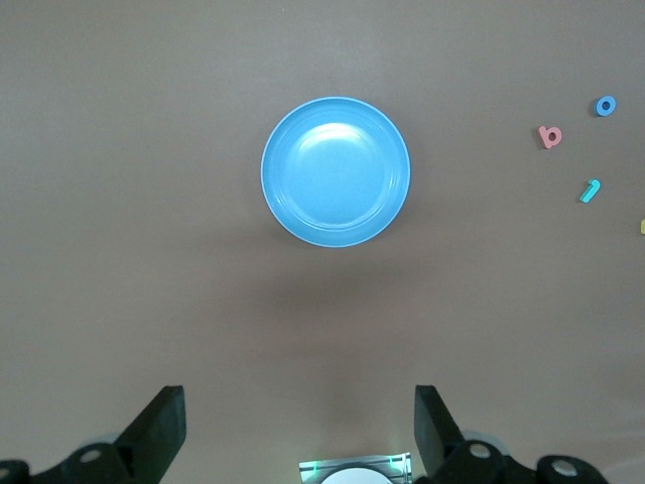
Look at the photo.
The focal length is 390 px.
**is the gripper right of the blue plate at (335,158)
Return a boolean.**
False

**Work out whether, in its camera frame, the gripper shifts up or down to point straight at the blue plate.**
Up.

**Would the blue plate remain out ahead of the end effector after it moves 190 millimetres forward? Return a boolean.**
True

